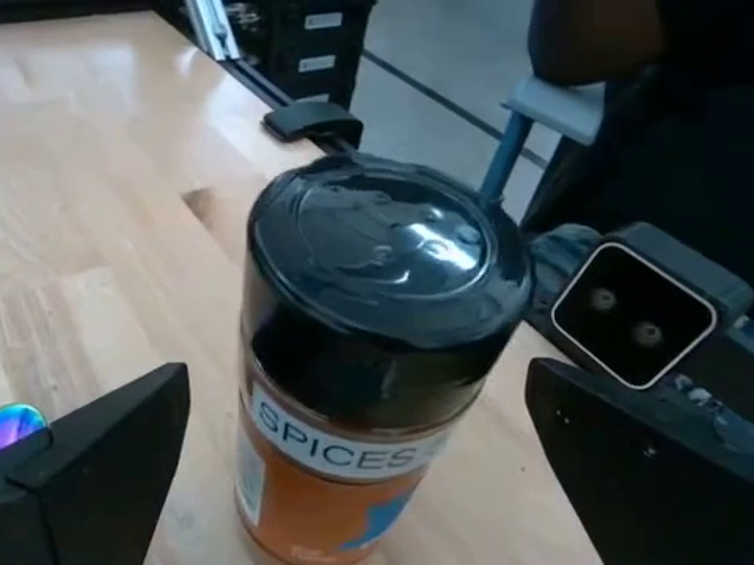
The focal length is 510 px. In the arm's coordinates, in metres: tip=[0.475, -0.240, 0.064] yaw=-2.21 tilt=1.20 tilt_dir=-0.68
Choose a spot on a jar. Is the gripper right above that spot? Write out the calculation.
Jar: pixel (374, 369)
Going straight down, the gripper lands at: (354, 376)
Gap right in the picture ≈ -0.004 m
Gap up in the picture ≈ -0.024 m
Picture right, in the arm's axes = (cos(yaw), sin(yaw)) = (cos(-2.21), sin(-2.21)) = (-0.597, -0.803)
Picture up, in the arm's axes = (-sin(yaw), cos(yaw)) = (0.803, -0.597)
Move = gap right × picture right + gap up × picture up = -0.004 × (-0.597, -0.803) + (-0.024) × (0.803, -0.597) = (-0.017, 0.018) m
Target = tip + move = (0.475, -0.240) + (-0.017, 0.018) = (0.458, -0.222) m
Length of the move = √((-0.017)² + 0.018²) = 0.025 m
Lined up (within 0.02 m)? 0.025 ≥ 0.02, so no
